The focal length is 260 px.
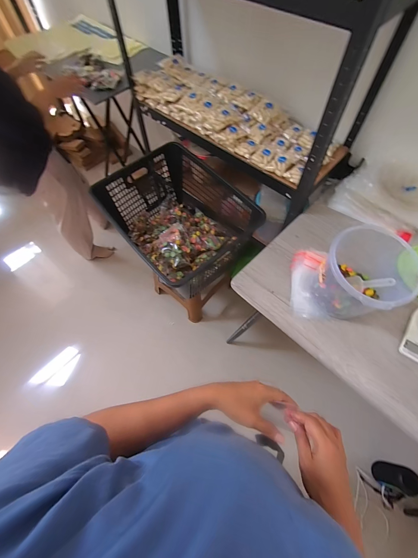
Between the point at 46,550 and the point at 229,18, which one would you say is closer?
the point at 46,550

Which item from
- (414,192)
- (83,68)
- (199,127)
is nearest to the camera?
(414,192)

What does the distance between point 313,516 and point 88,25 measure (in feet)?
6.836

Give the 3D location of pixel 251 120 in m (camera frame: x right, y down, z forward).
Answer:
(0.153, -0.574, 0.936)

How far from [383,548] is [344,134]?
1.622m

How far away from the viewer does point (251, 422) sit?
1.256 ft

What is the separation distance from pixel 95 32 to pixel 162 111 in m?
0.801

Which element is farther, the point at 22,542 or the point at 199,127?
the point at 199,127

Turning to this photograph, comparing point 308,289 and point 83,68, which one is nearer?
point 308,289

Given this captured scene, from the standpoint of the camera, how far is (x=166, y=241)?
1.006 m

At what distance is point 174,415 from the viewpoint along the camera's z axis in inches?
15.02

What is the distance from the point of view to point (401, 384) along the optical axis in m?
0.661

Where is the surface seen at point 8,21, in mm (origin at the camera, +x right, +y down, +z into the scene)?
(-1270, -1634, 1635)

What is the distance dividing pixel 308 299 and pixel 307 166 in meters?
0.395

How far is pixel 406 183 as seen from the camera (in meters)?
0.799

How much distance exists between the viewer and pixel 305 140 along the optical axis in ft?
3.048

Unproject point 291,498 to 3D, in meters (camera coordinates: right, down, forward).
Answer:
(0.087, 0.231, 0.271)

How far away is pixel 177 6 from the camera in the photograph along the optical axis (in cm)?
100.0

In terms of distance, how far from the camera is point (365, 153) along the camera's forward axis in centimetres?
92.1

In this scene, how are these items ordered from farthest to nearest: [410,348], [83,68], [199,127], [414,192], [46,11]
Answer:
1. [46,11]
2. [83,68]
3. [199,127]
4. [414,192]
5. [410,348]

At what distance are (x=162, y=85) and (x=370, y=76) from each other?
710 mm

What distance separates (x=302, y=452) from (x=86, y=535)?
31.6 centimetres

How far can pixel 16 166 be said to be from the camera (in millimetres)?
1035
